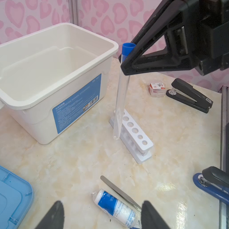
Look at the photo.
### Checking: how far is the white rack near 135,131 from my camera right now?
roughly 39.9 centimeters

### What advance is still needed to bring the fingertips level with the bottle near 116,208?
roughly 13.7 centimeters

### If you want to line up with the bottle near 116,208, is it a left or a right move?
right

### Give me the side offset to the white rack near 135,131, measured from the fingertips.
right: 9.7 centimeters

